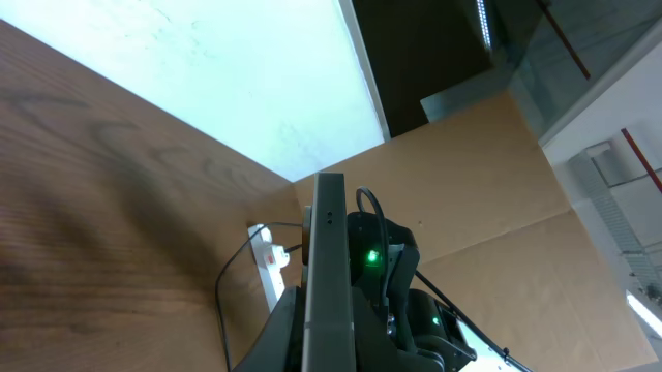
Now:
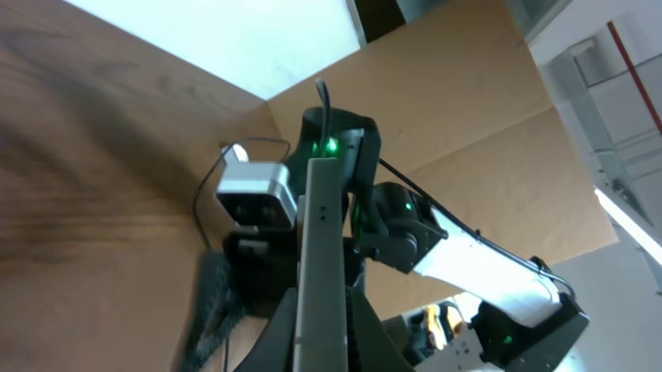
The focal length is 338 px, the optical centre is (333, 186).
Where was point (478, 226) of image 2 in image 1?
[499, 327]
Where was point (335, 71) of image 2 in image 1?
[359, 161]
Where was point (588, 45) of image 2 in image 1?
[604, 148]
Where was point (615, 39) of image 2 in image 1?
[631, 145]
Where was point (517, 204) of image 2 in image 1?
[540, 306]
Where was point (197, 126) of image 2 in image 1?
[228, 205]
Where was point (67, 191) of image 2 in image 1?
[111, 263]
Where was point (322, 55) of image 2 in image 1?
[348, 146]
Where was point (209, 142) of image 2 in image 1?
[238, 221]
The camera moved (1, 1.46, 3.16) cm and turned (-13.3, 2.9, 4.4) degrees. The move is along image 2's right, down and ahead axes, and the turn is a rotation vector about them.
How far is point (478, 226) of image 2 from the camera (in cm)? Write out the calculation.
Same point in image 1: (499, 327)
Lens distortion: small
With the camera's turn undone = (499, 327) rotated by (13.3, -2.9, -4.4) degrees = (476, 228)
Shift in x = 476 - 478 = -2 px, too small to triangulate
Depth ~ 94.5 cm
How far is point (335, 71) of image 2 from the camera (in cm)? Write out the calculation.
Same point in image 1: (359, 161)
Lens distortion: small
With the camera's turn undone = (359, 161) rotated by (13.3, -2.9, -4.4) degrees = (337, 78)
Shift in y = 78 - 71 = 7 px, too small to triangulate
Depth ~ 104.4 cm
